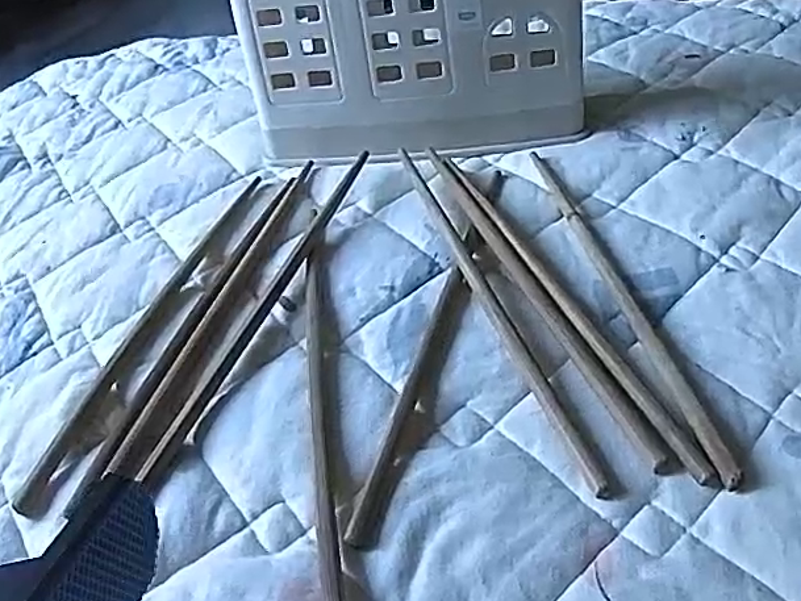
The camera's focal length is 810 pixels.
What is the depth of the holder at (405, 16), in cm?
44.1
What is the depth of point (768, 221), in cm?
37.7
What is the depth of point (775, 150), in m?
0.432
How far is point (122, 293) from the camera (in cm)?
37.5
